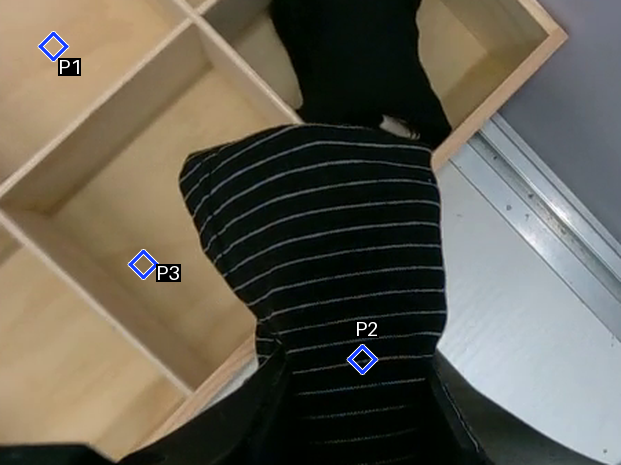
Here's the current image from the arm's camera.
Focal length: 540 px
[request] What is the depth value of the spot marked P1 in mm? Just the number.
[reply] 270
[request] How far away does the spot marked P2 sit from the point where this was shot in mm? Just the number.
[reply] 112
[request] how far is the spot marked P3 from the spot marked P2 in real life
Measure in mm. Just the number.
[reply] 178
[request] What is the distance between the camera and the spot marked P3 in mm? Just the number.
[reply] 266
